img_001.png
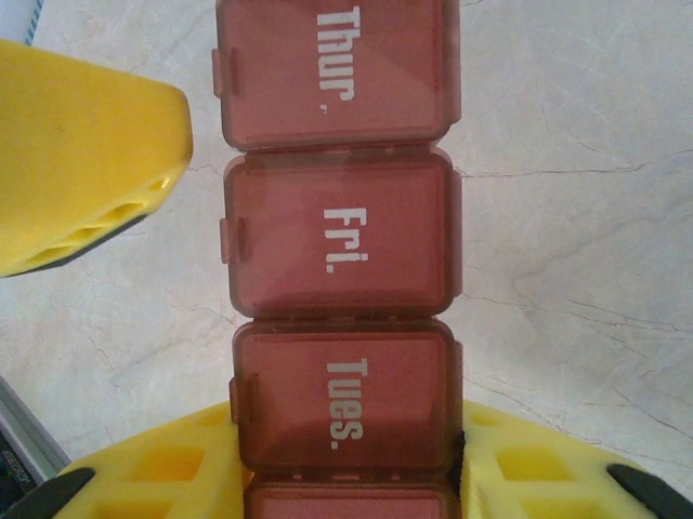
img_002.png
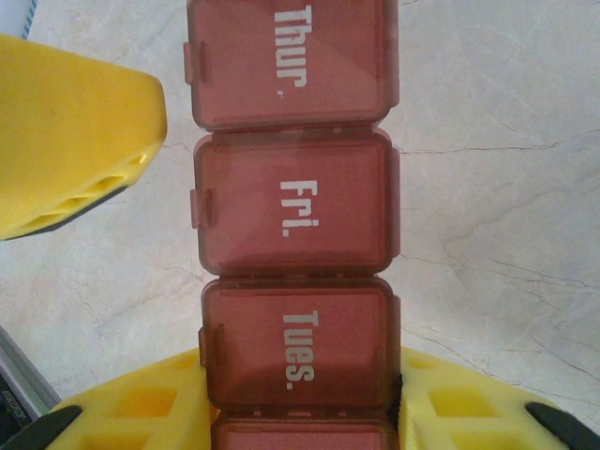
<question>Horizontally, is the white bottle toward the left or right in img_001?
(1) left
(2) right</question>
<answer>1</answer>
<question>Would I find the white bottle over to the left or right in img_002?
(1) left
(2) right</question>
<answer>1</answer>
